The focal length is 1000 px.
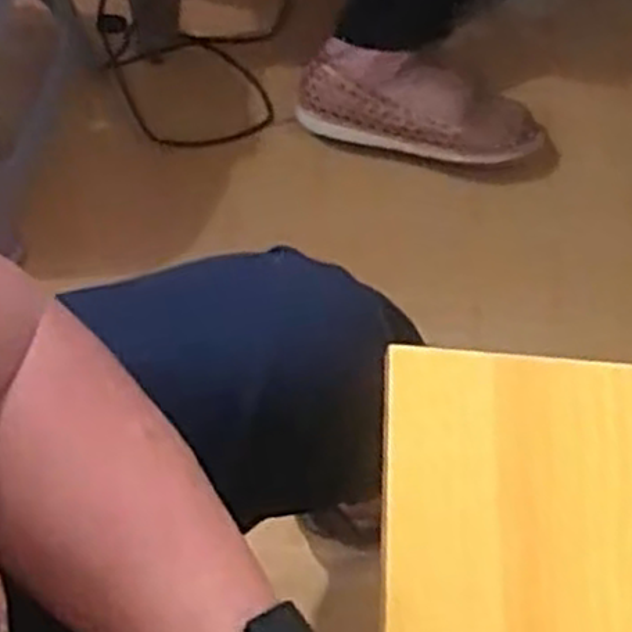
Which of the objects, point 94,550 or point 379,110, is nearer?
point 94,550

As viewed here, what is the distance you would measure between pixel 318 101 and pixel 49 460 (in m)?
0.684

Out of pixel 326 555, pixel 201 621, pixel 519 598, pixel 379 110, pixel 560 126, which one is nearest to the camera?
pixel 201 621

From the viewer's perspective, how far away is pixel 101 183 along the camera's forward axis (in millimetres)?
993

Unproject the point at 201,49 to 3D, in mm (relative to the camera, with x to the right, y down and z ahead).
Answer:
(-119, -278, 1016)

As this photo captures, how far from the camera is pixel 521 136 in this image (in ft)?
3.227

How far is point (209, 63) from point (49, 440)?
0.746 meters

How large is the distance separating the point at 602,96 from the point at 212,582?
0.912 m

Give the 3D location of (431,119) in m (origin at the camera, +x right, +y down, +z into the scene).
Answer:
(0.112, -0.190, 0.957)

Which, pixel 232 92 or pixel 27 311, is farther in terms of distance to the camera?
pixel 232 92

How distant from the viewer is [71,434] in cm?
33.3

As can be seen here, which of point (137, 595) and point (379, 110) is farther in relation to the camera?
point (379, 110)

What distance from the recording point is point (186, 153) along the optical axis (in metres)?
0.987

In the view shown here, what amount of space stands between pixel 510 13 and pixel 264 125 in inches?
13.56

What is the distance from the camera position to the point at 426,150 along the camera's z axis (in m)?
0.969

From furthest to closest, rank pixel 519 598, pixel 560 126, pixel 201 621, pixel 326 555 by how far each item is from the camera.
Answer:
pixel 560 126 > pixel 326 555 > pixel 519 598 > pixel 201 621

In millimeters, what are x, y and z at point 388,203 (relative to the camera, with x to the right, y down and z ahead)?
(72, -113, 987)

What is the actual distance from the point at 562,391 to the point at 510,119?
61.5cm

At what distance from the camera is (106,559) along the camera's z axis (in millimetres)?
330

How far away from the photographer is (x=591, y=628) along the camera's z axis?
0.395 m

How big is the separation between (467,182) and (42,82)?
43.2cm

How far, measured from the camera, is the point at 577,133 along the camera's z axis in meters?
1.100

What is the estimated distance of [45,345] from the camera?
0.347m
